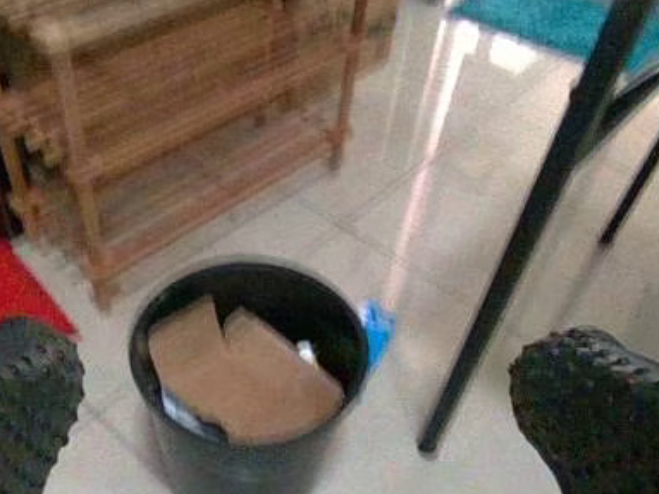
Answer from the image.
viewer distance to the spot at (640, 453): 0.079 m
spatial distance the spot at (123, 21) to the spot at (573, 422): 0.793 m
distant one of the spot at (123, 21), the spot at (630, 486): the spot at (123, 21)
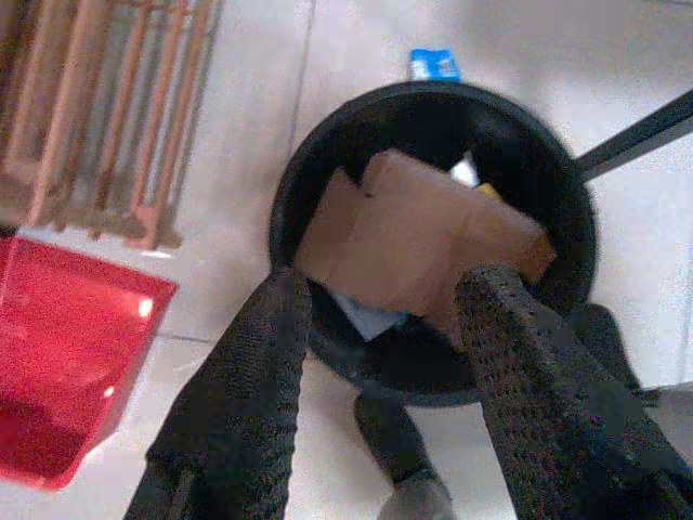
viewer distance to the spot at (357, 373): 0.394 m
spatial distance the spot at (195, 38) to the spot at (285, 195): 0.332 m
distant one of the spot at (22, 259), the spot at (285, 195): the spot at (22, 259)
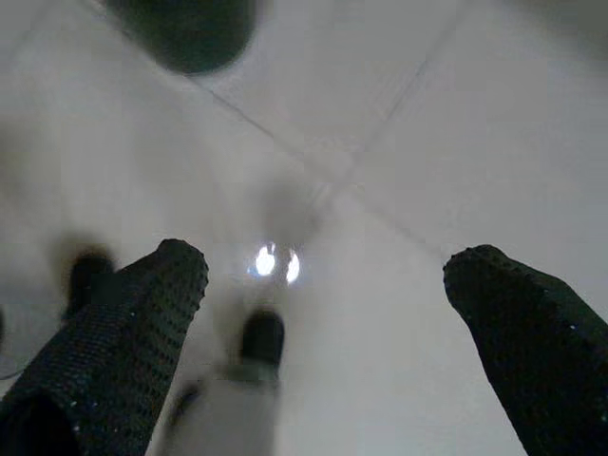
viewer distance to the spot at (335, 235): 0.620 m
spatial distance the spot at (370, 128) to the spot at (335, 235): 0.182 m
